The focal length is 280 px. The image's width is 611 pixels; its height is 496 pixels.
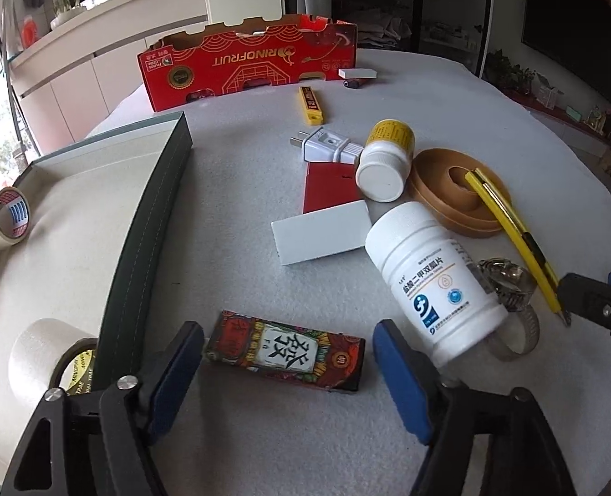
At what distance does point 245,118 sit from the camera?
263mm

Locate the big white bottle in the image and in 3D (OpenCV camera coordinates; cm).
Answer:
[436, 279], at (5.0, 1.2, 9.8)

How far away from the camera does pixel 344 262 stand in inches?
5.82

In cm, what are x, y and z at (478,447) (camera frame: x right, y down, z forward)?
(7.9, 8.7, 8.3)

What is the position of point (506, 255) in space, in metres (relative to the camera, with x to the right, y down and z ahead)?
(0.134, 0.004, 0.150)

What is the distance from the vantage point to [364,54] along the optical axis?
0.465 meters

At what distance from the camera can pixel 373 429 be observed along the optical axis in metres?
0.094

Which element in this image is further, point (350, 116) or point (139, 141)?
point (350, 116)

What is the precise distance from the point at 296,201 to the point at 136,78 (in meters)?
1.218

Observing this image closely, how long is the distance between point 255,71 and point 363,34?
875mm

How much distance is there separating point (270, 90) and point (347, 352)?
330mm

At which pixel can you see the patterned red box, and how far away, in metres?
[286,351], 0.108 metres

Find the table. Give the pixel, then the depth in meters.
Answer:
(340, 452), 0.089 meters

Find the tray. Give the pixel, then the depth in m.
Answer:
(144, 225), 0.126 m

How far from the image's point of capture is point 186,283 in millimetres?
138

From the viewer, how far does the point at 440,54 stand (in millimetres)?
1118

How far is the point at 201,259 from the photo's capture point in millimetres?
148

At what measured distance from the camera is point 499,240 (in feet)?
0.520

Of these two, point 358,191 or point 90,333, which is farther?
point 358,191

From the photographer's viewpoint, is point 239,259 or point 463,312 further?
point 239,259

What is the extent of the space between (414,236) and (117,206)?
197 mm
